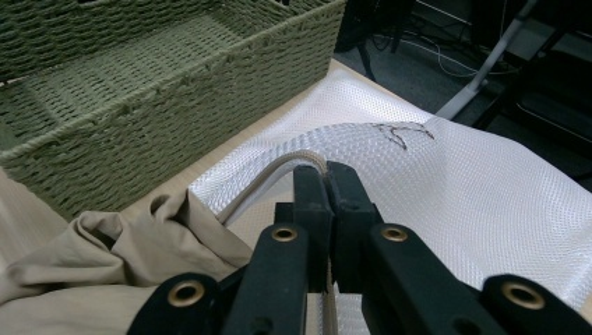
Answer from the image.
which is nearer, pixel (460, 92) or pixel (581, 208) -> Pixel (581, 208), it seems.
does pixel (232, 179) sit closer to the lens than pixel (499, 48) does -> Yes
Check the photo: how much farther is pixel (97, 28) than pixel (247, 56)? -> 11.7 centimetres behind.
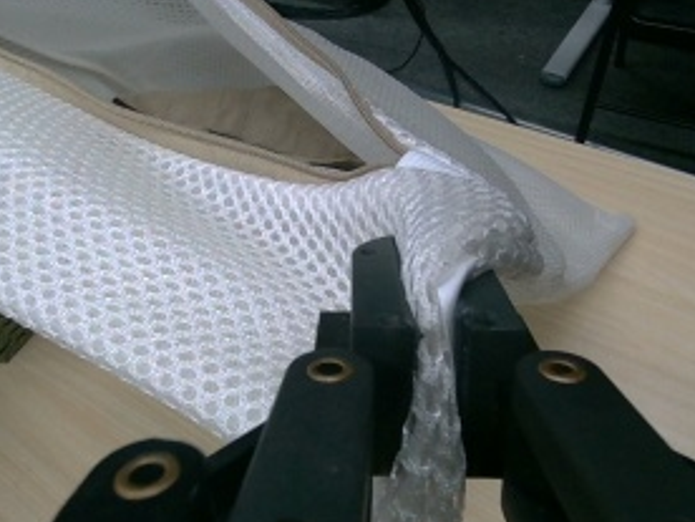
which is nearer, pixel (489, 384) or pixel (482, 520) -> Pixel (489, 384), it seems.
does pixel (681, 298) sit closer to the lens than pixel (396, 349) does -> No
Check the photo: how much farther is pixel (519, 137) than pixel (545, 311)? -> 9.8 centimetres behind.
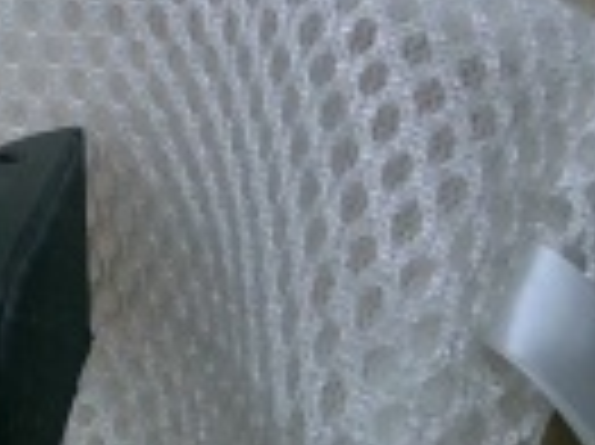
does pixel (20, 124) sit closer to the lens than pixel (592, 365) does -> No
